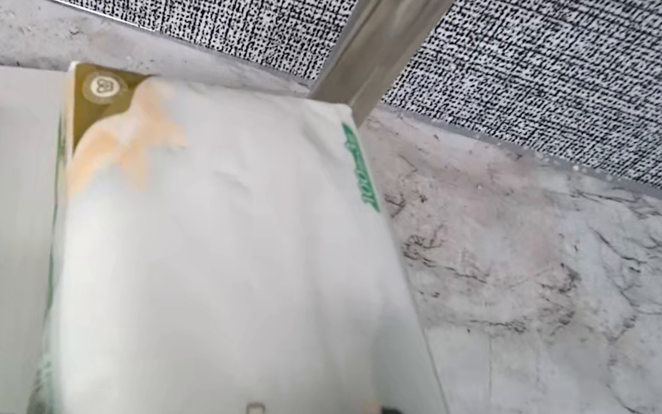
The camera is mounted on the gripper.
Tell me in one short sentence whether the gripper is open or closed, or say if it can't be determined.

It can't be determined, because the gripper's jaws aren't clearly visible.

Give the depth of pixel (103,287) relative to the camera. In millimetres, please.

88 millimeters

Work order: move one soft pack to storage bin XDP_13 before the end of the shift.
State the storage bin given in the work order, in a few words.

Storage bin XDP_13

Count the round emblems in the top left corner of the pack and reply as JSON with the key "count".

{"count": 1}

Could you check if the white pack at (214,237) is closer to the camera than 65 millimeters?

no

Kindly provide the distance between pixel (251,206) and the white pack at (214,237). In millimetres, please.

13 millimeters

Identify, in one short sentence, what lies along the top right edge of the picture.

It is a black and white speckled surface that looks like woven fabric.

